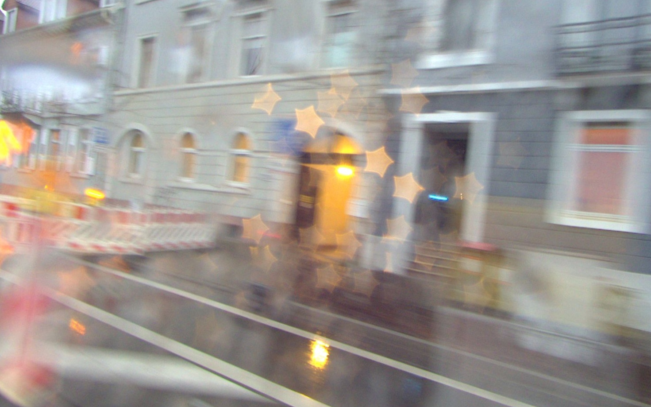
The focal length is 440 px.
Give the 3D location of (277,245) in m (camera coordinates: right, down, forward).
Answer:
(-1.46, 1.23, 13.33)

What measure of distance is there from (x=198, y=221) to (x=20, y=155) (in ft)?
57.6

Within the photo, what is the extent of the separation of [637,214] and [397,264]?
5133mm

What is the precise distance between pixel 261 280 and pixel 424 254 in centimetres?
462

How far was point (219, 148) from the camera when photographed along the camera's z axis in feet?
49.0

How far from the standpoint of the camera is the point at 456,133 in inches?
463

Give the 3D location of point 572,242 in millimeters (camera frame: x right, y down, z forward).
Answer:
(5154, 777, 9040)

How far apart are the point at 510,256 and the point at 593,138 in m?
2.99

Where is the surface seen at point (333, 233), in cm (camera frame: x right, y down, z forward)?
(32, 107, 1637)

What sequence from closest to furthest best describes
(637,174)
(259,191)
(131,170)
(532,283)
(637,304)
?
(532,283)
(637,304)
(637,174)
(259,191)
(131,170)

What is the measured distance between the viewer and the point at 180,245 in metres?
11.0

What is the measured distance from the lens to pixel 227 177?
1487 cm

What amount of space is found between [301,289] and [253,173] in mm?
7380

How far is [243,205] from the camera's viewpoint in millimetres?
14181

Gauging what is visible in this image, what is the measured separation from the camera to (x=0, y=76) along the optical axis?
25374mm

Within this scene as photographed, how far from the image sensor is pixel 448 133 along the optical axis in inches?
467

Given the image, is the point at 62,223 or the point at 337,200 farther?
the point at 337,200

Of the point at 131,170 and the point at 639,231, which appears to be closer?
the point at 639,231

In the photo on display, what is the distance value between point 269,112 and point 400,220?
18.4 ft

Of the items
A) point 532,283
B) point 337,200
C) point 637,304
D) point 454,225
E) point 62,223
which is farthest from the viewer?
point 337,200

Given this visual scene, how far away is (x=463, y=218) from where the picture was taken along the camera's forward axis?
459 inches

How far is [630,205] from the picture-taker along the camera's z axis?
8746mm

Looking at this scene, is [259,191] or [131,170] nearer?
[259,191]
